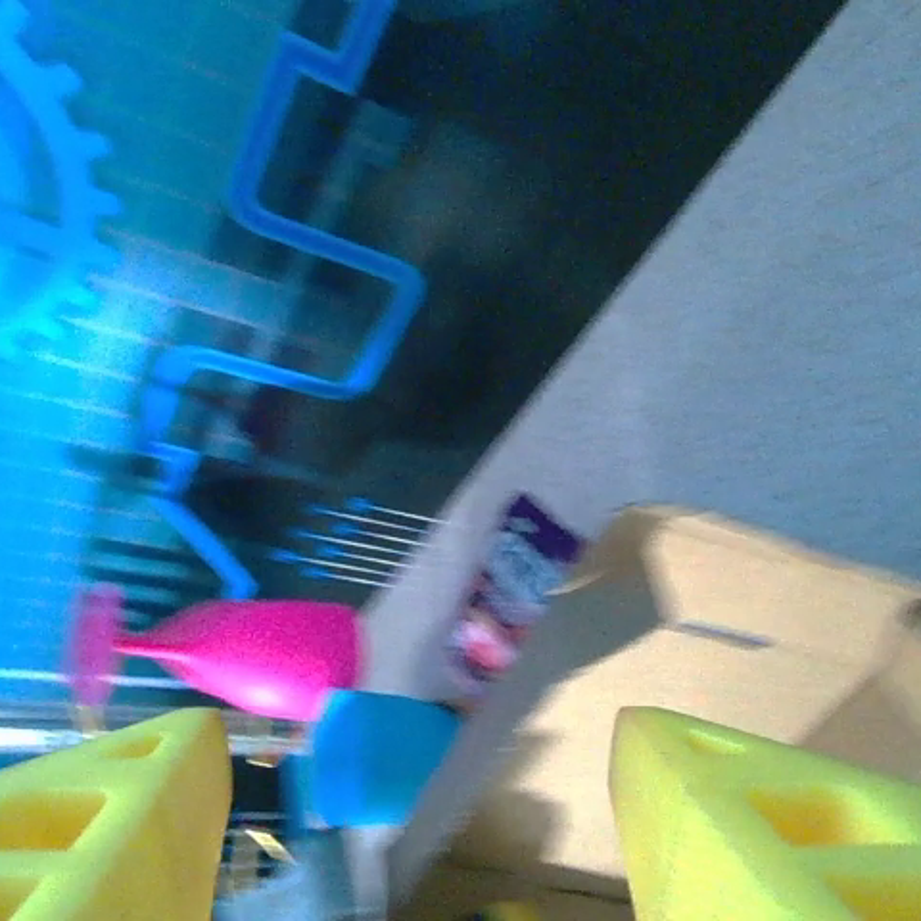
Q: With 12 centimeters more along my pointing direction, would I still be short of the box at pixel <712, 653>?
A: yes
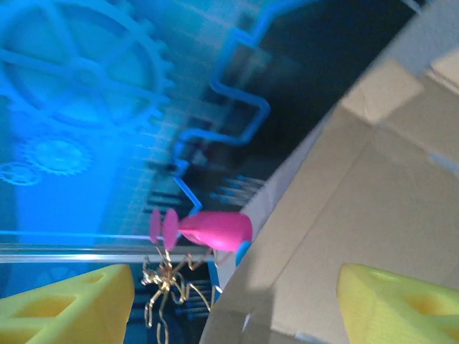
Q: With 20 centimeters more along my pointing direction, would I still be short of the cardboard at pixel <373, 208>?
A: no
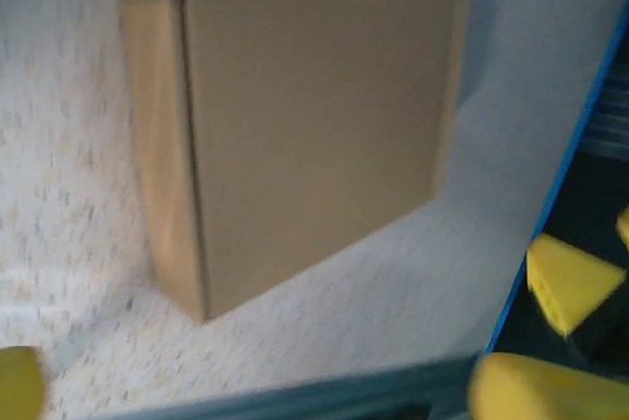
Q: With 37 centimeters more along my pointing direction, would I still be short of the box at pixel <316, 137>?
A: no
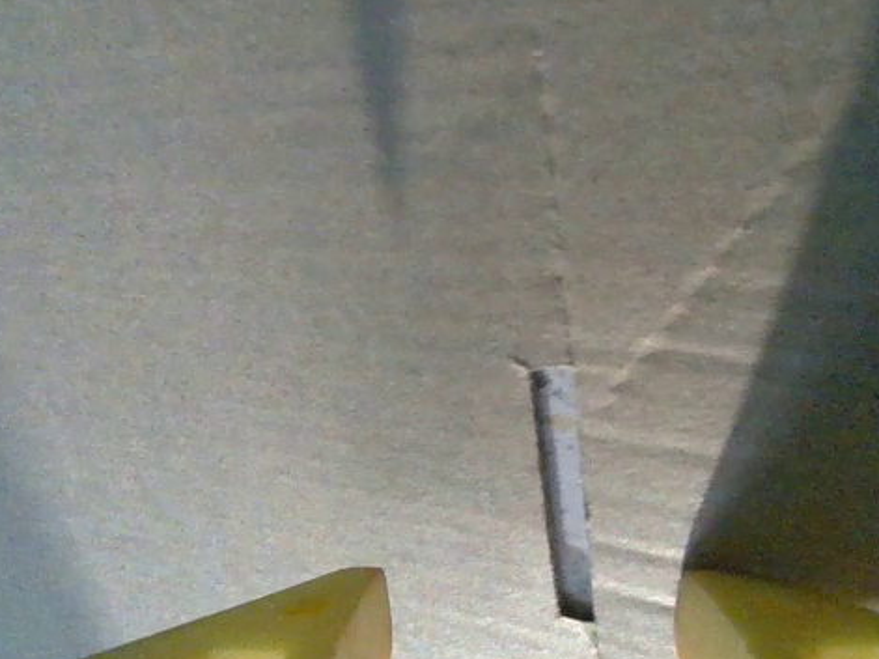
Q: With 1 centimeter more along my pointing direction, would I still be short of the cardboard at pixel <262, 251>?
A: yes
